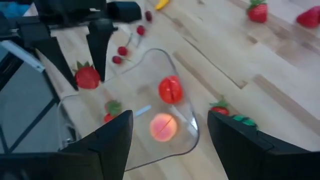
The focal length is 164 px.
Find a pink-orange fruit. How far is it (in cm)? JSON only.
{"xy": [162, 127], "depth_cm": 30.3}
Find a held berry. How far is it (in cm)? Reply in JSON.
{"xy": [88, 77], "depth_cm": 20.9}
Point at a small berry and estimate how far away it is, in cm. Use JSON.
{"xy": [111, 112], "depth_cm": 38.2}
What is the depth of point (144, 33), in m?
0.409
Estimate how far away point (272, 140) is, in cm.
6.6
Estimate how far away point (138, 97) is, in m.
0.381
